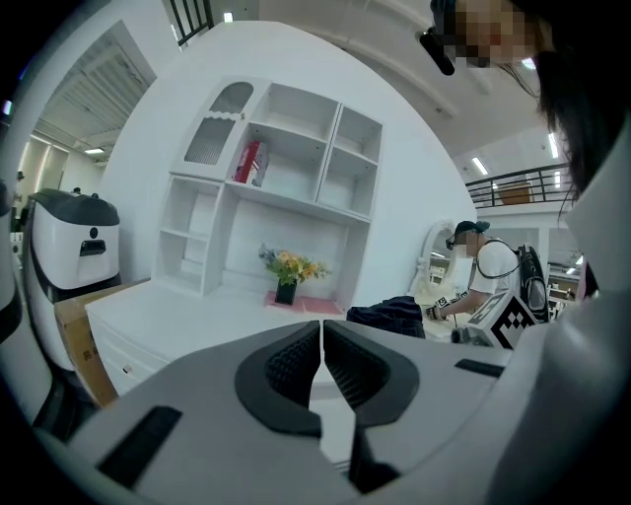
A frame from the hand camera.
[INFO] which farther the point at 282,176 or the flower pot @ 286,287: point at 282,176
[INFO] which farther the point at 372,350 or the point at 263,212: point at 263,212
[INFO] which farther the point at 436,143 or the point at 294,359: point at 436,143
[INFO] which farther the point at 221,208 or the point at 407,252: point at 407,252
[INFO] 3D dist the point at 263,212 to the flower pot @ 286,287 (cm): 43.8
